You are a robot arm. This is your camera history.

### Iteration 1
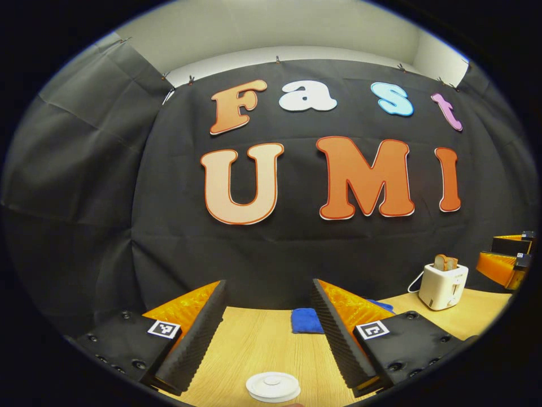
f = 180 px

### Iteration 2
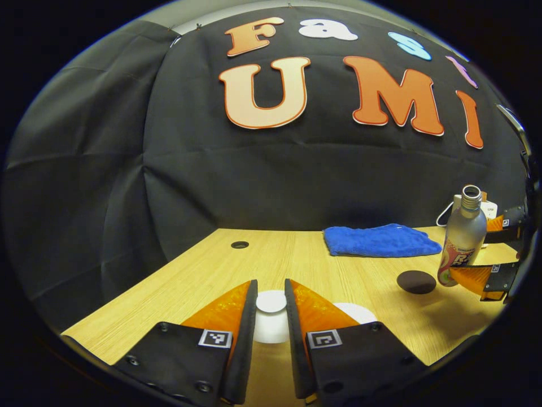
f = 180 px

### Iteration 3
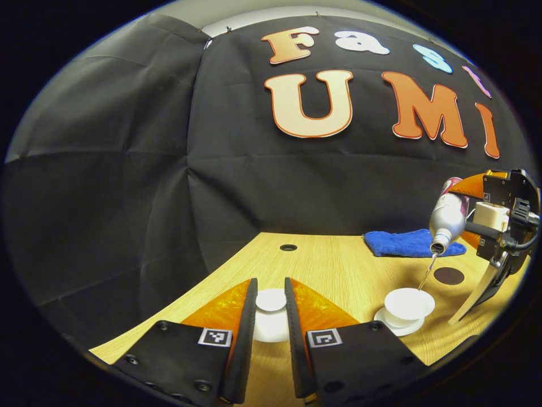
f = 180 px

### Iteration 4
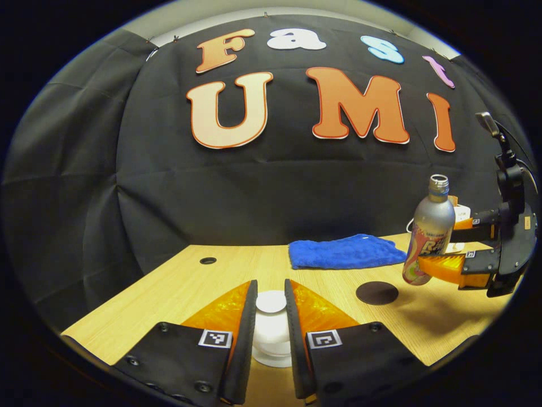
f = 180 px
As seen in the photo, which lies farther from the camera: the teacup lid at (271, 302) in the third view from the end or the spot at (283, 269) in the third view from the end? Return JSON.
{"answer": "spot at (283, 269) in the third view from the end"}
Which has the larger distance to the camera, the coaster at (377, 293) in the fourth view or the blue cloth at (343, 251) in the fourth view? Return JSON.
{"answer": "blue cloth"}
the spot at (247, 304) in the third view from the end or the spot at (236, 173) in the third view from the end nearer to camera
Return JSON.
{"answer": "spot at (247, 304) in the third view from the end"}
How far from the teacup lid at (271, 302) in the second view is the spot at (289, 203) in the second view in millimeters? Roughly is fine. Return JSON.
{"answer_mm": 519}
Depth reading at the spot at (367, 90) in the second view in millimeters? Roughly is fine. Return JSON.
{"answer_mm": 396}
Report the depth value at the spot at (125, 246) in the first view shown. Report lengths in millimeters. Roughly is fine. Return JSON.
{"answer_mm": 544}
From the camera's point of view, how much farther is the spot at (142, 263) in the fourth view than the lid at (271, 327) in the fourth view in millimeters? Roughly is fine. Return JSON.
{"answer_mm": 524}
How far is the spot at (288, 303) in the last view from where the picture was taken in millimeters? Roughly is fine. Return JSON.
{"answer_mm": 105}
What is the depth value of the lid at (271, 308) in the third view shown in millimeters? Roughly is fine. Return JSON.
{"answer_mm": 103}
